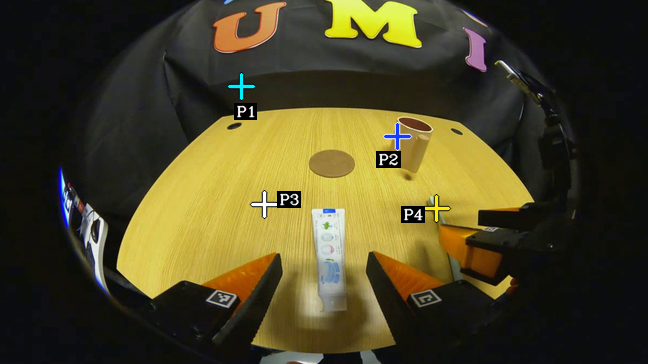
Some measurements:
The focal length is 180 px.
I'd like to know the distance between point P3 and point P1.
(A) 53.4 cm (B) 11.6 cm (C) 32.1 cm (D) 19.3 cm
(A) 53.4 cm

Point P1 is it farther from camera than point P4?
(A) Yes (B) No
(A) Yes

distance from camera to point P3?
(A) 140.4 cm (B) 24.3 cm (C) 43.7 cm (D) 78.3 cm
(B) 24.3 cm

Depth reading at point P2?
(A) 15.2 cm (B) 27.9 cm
(B) 27.9 cm

